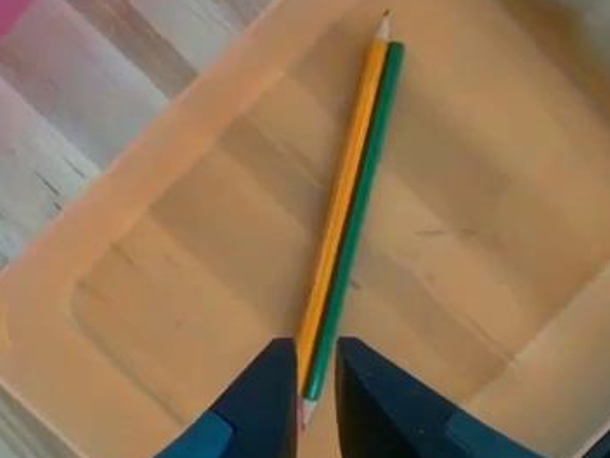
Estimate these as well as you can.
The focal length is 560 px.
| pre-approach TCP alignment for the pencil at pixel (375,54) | right by 36 millimeters, then up by 56 millimeters |
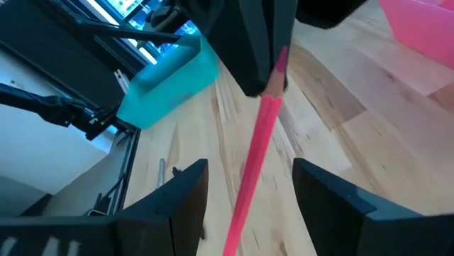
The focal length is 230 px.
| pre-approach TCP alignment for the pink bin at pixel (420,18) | right by 159 millimeters, then up by 76 millimeters |
